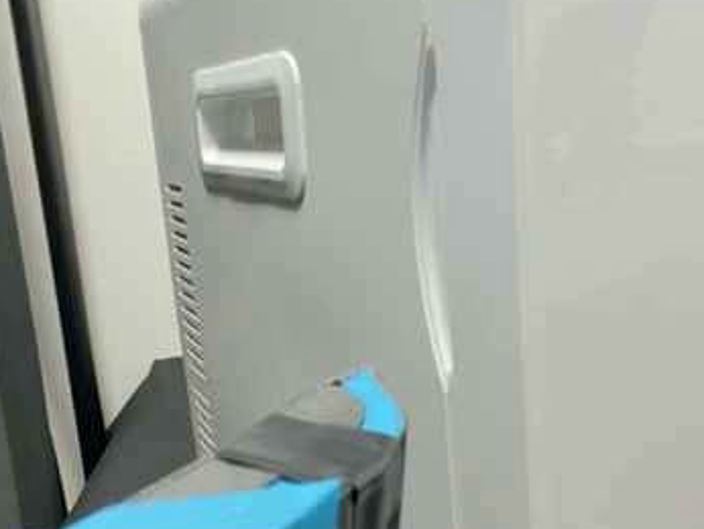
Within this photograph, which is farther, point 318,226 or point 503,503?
point 318,226

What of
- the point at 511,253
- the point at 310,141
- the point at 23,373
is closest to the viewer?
the point at 511,253

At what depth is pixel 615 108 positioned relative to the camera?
0.674 feet

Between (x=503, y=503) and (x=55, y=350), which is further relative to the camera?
(x=55, y=350)

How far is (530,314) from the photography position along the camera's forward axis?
0.21 meters

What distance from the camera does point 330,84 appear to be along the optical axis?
27.5cm

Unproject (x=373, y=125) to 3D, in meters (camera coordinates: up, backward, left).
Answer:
(0.039, -0.256, -0.006)

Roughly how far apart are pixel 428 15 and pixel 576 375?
9.1 centimetres

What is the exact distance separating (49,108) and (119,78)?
2.80 inches

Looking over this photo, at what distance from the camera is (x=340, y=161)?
0.915 ft

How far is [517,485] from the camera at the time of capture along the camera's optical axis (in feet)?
0.74

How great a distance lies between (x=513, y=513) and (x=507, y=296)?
0.183ft

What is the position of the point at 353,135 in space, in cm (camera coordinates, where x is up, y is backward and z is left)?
(3.8, -26.8, 0.0)

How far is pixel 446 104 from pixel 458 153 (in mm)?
12

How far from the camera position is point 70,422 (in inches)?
34.37

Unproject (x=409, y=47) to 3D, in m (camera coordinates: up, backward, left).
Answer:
(0.054, -0.231, -0.014)

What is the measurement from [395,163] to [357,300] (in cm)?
5.5

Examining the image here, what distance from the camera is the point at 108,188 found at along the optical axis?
2.843ft

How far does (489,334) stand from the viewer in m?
0.22

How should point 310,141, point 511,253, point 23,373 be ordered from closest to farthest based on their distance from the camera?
point 511,253, point 310,141, point 23,373

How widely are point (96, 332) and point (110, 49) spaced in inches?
10.89

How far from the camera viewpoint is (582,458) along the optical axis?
22.2 centimetres

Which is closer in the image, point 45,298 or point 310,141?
point 310,141
